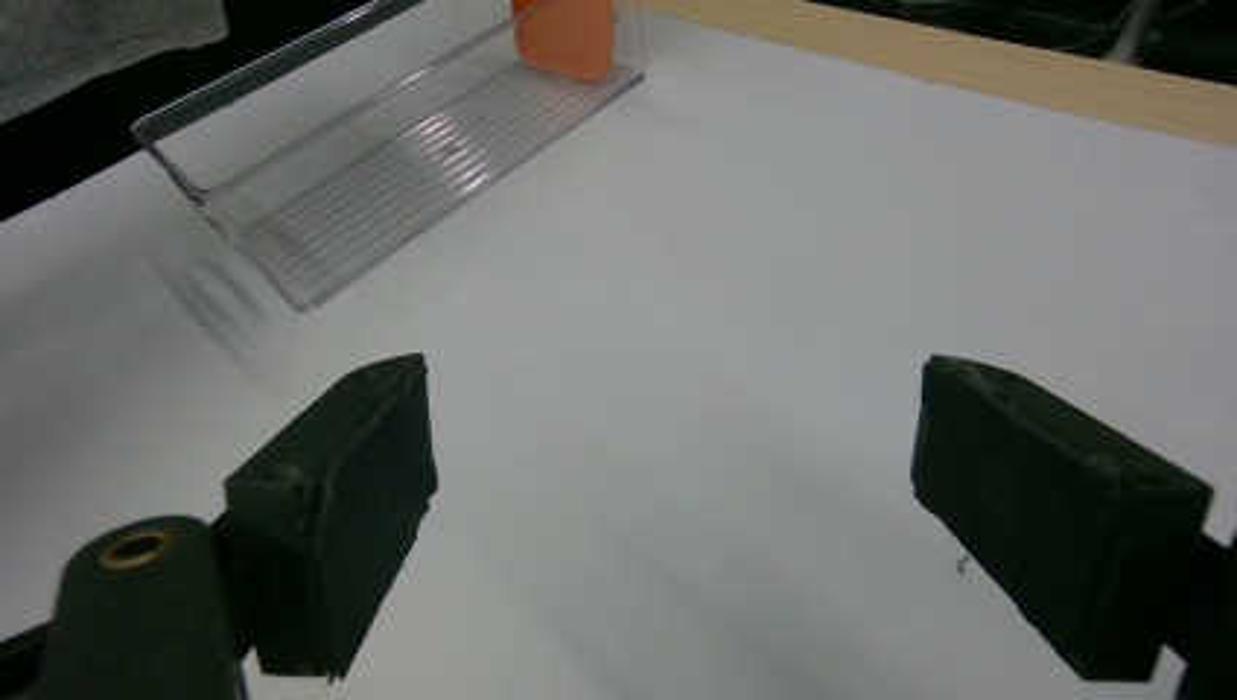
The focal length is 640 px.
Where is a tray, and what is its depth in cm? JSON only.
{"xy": [325, 161], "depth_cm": 37.7}
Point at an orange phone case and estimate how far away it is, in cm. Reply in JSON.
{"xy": [564, 36], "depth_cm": 36.5}
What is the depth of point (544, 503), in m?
0.223
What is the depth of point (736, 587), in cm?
19.5
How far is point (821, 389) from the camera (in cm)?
23.4
